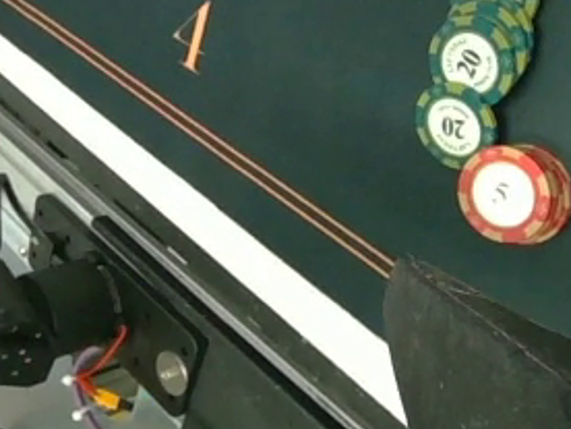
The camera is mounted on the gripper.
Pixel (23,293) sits 51.7 centimeters from the camera.
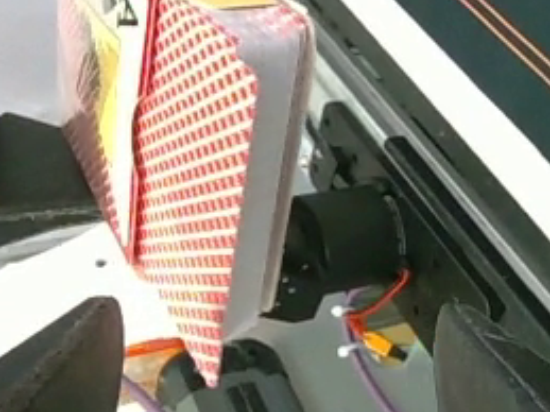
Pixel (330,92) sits 58.4 centimeters from the camera.
